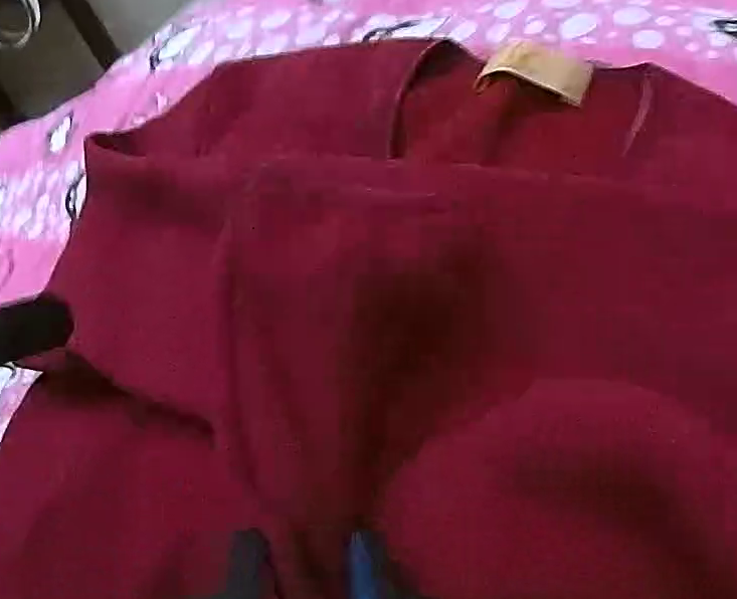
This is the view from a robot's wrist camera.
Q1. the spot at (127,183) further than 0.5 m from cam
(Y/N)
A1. N

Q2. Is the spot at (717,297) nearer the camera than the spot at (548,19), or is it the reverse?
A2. the spot at (717,297)

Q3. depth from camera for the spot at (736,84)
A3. 0.19 m

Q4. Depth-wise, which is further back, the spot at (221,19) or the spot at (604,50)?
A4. the spot at (221,19)

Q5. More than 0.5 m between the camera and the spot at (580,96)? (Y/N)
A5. N

